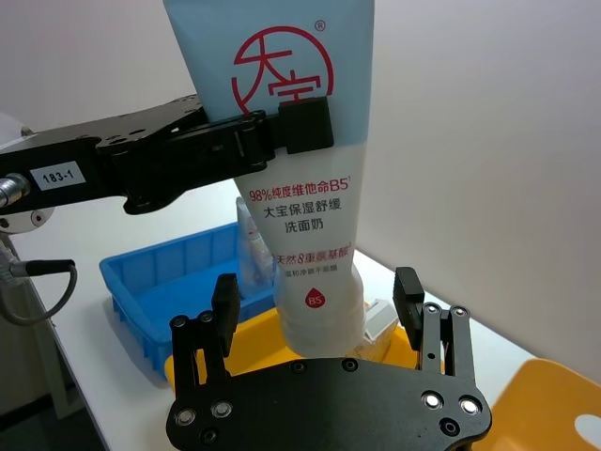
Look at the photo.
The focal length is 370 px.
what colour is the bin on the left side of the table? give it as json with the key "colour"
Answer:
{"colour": "blue"}
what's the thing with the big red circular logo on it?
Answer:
a squeeze tube of face wash
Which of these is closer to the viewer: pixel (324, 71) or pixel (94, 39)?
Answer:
pixel (324, 71)
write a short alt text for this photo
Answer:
A robot arm holds up a tube of face wash above plastic bins on a white table.
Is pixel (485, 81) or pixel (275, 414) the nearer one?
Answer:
pixel (275, 414)
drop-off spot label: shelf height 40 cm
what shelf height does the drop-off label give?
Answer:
40 cm
